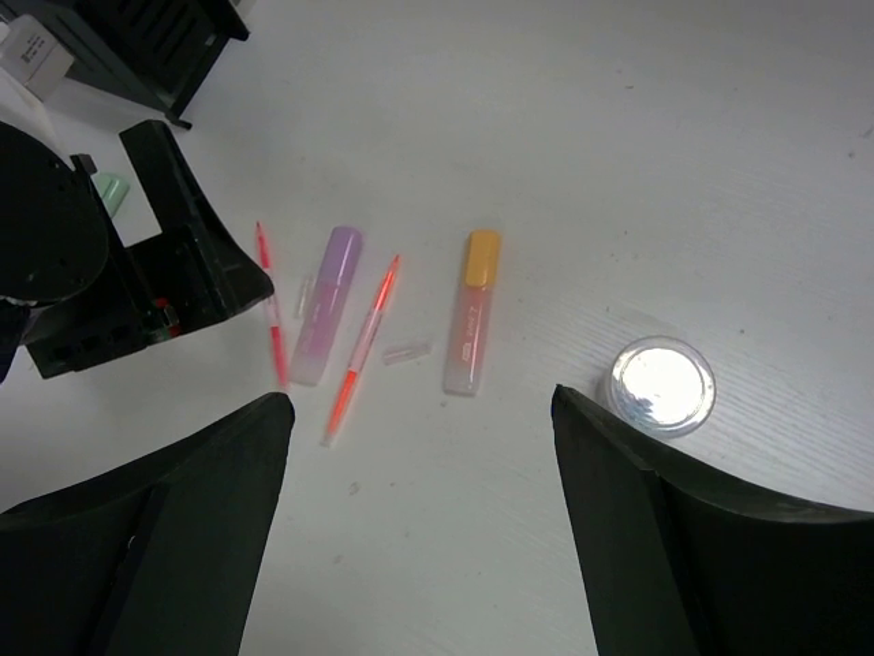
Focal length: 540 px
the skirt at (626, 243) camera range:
no skirt visible
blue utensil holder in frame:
nope
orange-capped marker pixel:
(471, 328)
